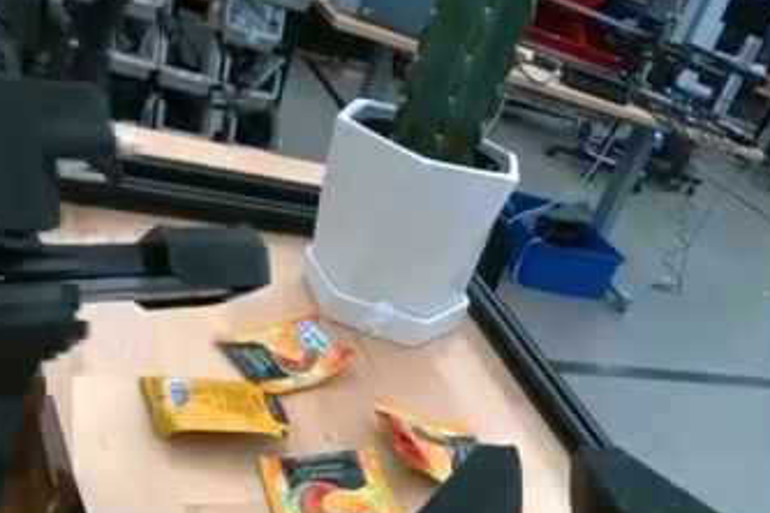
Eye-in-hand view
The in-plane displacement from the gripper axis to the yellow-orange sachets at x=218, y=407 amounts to 147 mm left and 122 mm down.
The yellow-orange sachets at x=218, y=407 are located 327 mm from the end effector's fingertips.
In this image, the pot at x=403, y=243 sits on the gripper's left.
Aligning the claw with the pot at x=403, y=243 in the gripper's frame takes 57 mm left and 64 mm down.
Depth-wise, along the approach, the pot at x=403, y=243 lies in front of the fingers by 400 mm.
